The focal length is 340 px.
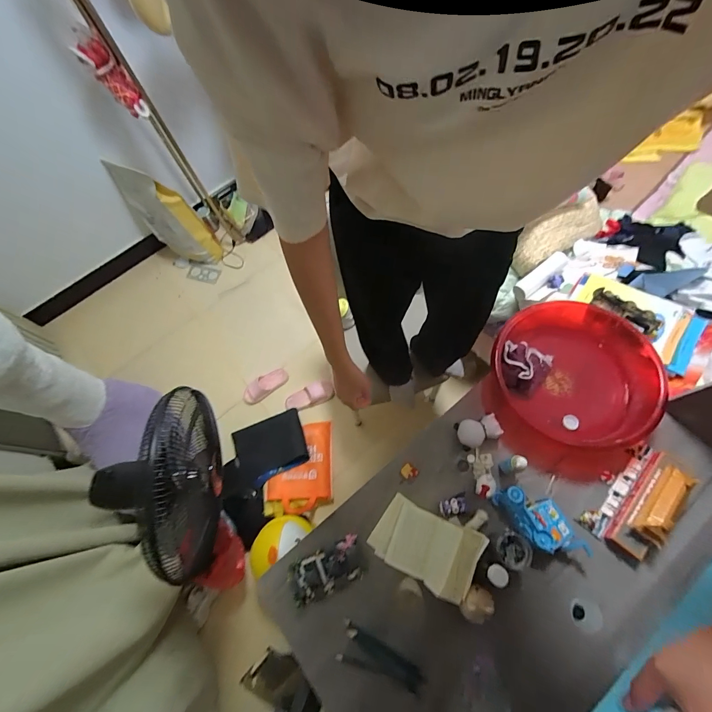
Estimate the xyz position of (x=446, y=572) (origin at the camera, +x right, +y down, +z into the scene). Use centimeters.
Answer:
(17.3, 41.2, 65.1)

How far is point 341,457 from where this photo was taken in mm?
1513

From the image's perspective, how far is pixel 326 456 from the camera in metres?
1.51

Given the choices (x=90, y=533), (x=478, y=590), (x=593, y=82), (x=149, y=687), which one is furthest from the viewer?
(x=90, y=533)

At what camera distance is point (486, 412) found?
0.84 meters

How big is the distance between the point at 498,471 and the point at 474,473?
5.6 cm

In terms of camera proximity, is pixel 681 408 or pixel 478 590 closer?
pixel 478 590

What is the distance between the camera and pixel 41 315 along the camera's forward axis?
188.3 centimetres

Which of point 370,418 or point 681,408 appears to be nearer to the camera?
point 681,408

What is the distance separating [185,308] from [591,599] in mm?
2076

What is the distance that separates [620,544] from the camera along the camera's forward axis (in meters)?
0.69

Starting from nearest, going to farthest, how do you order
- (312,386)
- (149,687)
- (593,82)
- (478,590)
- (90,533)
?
(593,82) < (478,590) < (149,687) < (90,533) < (312,386)

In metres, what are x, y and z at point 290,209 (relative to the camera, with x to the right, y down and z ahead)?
(-0.069, -0.153, 0.356)

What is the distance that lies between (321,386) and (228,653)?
41.82 inches

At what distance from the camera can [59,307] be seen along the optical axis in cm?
188.7

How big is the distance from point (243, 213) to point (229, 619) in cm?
200.2

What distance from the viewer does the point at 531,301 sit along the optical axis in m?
1.07

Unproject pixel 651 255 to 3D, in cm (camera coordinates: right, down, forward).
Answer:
(97.9, -33.3, 113.0)

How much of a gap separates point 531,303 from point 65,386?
1.56m

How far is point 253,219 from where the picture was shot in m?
2.07

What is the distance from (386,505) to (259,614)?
967mm

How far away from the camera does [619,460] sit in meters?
0.75
